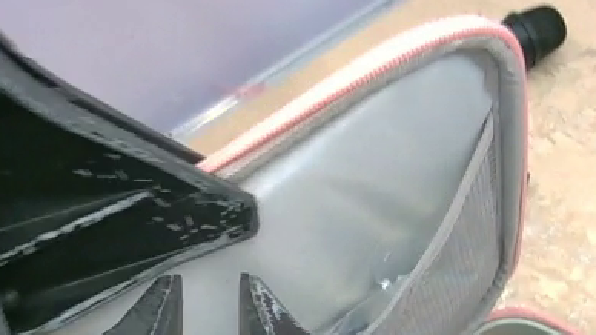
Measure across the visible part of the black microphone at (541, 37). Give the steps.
Actual size ≈ 4.1 cm
Endpoints: (527, 10), (550, 53)
Apparent size = √((550 − 527)² + (53 − 10)²) = 49 px
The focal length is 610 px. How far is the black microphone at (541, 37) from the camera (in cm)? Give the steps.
Distance from the camera = focal length × actual size ÷ apparent size = 610 × 4.1 ÷ 49 = 51.0 cm
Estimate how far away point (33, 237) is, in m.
0.149
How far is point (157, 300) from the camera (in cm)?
12.4
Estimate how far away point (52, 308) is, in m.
0.158
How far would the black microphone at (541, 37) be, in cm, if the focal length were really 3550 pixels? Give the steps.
Distance from the camera = focal length × actual size ÷ apparent size = 3550 × 4.1 ÷ 49 = 297.0 cm
